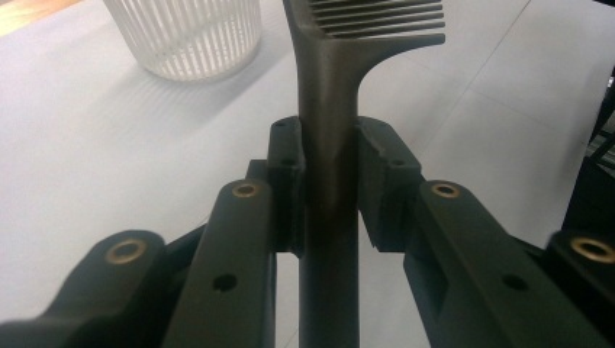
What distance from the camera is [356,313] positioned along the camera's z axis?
0.330 ft

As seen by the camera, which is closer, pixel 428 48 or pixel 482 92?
pixel 482 92

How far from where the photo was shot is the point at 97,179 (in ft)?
0.751

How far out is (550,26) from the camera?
1.178 feet

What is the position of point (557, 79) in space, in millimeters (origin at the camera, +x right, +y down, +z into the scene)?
(250, -95, 312)

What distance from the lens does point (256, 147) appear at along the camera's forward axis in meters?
0.251

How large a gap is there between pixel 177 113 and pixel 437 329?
255 mm

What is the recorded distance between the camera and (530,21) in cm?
36.5

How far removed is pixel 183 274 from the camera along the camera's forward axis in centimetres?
6.9

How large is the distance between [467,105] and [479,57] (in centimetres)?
7.6

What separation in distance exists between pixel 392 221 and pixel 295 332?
128 mm

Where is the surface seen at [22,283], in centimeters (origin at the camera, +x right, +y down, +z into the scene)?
(-17.3, 6.6, 18.9)

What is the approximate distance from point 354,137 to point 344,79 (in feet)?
0.058

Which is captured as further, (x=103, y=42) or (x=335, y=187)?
(x=103, y=42)

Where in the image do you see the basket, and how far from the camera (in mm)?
(189,36), 241 mm

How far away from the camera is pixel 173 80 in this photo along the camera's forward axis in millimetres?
285

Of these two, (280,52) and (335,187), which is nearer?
(335,187)

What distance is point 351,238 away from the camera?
99mm
